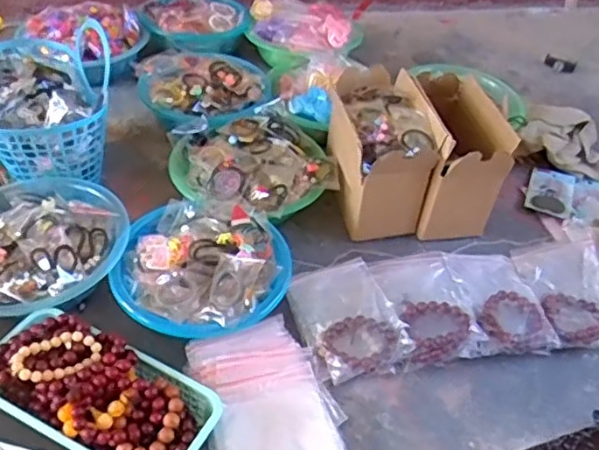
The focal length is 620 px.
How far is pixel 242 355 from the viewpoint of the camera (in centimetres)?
74.3

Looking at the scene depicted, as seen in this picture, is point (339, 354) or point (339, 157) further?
point (339, 157)

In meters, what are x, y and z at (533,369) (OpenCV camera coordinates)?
(0.313, 0.193, 0.817)

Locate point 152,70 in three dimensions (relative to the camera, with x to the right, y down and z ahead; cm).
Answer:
(-26.5, -27.9, 114.4)

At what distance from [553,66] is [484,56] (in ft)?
0.526

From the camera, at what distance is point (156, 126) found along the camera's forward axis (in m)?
1.140

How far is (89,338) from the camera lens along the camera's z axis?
699mm

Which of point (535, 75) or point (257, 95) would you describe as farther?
point (535, 75)

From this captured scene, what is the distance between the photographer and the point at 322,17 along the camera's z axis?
127.1 centimetres

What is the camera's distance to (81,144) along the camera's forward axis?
35.09 inches

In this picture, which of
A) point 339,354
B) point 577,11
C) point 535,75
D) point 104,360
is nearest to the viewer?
point 104,360

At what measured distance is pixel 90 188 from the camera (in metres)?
0.891

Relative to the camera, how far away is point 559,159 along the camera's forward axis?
3.703ft

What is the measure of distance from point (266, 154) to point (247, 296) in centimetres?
28.0

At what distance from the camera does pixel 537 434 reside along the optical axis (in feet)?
2.469

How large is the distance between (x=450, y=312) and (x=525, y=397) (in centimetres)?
14.3

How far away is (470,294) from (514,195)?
1.007ft

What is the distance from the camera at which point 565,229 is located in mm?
955

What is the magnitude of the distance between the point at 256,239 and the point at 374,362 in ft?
0.739

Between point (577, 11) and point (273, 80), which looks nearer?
point (273, 80)

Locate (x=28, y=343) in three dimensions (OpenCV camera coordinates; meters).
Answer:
(-0.304, 0.133, 0.701)

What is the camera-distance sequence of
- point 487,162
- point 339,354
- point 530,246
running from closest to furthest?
point 339,354, point 487,162, point 530,246

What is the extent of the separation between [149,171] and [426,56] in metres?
0.758
